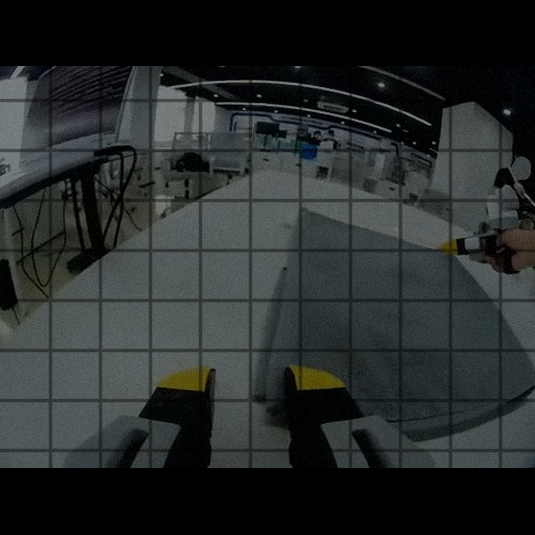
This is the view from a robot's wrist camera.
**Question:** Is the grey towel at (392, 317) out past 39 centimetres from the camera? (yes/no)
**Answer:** No

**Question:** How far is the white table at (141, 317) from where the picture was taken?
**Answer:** 15.3 centimetres

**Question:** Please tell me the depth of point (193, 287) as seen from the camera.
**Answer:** 19.6 centimetres

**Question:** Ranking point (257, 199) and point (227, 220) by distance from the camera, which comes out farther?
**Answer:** Point (257, 199)

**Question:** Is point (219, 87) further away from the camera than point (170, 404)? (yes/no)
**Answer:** Yes

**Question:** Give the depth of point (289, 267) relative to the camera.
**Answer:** 24.4 centimetres

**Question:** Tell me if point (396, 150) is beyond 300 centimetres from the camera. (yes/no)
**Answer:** Yes

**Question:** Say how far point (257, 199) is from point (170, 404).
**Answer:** 47.2 centimetres

